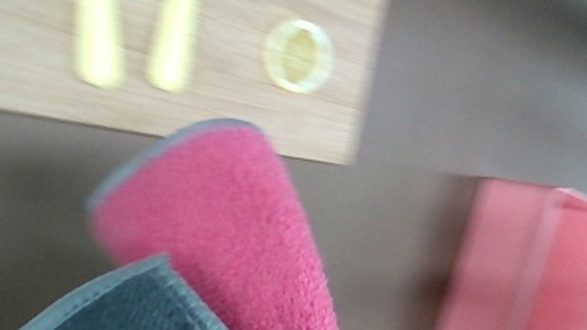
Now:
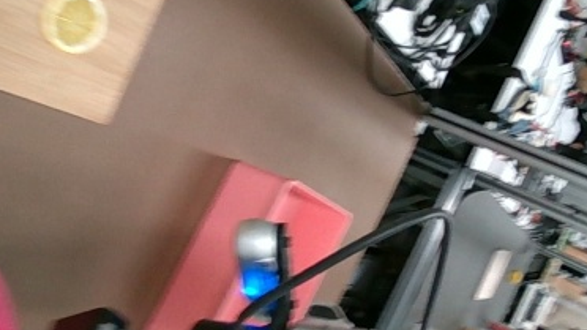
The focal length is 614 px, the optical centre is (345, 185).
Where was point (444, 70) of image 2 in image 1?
out of view
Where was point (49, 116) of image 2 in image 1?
[290, 166]
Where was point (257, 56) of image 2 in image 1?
[490, 53]
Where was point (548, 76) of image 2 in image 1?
out of view
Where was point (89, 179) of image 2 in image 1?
[340, 228]
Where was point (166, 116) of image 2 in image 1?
[406, 142]
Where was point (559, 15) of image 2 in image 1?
out of view
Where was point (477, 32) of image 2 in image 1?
out of view
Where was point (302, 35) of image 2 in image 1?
[533, 19]
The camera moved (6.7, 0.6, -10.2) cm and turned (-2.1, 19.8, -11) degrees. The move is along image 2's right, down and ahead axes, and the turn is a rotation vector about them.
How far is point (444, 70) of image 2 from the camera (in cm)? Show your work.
In image 1: out of view, so can't triangulate
Estimated depth ≈ 144.9 cm
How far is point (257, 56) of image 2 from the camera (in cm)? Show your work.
In image 1: (490, 53)
Lens distortion: small
Without the rotation = (490, 53) rotated by (2.1, -19.8, 11) degrees = (301, 43)
Shift in x = 301 - 257 = 44 px
Pixels from centre = 301 - 345 = -44 px
Depth = (focal length * move right - pixels from centre * move ahead) / shift = (614 * 6.7 - (-44) * (-10.2)) / 44 = (4113.8 - 448.8) / 44 = 3665 / 44 = 83.3 cm
